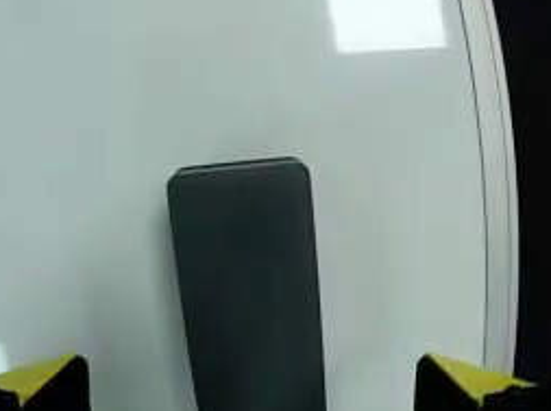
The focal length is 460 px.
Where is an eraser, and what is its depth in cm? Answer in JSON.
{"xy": [249, 307], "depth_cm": 15.0}
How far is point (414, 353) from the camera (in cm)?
18.6
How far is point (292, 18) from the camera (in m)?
0.179
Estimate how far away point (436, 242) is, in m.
0.183
